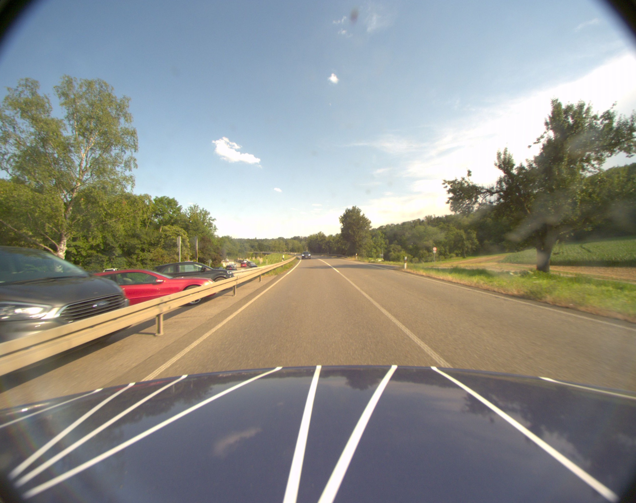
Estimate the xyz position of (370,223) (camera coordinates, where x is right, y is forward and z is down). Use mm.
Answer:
(10647, 46415, -6316)

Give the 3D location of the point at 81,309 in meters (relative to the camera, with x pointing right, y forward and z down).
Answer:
(-3.42, 3.21, 0.79)

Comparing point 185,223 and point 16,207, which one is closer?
point 16,207

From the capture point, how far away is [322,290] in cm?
938

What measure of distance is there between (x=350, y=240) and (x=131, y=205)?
38.2m

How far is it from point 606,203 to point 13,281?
2360cm

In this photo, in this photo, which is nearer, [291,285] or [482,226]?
[291,285]

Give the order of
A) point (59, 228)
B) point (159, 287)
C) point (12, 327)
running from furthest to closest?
1. point (59, 228)
2. point (159, 287)
3. point (12, 327)

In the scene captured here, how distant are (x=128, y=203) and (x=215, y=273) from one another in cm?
1478

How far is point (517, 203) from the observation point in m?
18.1

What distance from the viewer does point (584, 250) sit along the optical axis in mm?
59930

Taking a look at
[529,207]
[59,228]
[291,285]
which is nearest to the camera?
[291,285]

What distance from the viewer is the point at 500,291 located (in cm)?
817

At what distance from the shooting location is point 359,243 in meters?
45.0

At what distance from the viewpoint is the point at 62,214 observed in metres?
14.7

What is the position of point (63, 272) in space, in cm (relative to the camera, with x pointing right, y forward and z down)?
(-470, 410, 34)

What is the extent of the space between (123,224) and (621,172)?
3147 cm

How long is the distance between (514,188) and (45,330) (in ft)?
75.9

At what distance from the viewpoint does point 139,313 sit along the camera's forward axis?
379 centimetres

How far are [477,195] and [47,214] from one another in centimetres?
3049

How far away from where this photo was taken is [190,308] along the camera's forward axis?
17.1ft

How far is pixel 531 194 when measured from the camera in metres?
16.4

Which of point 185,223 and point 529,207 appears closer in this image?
point 529,207
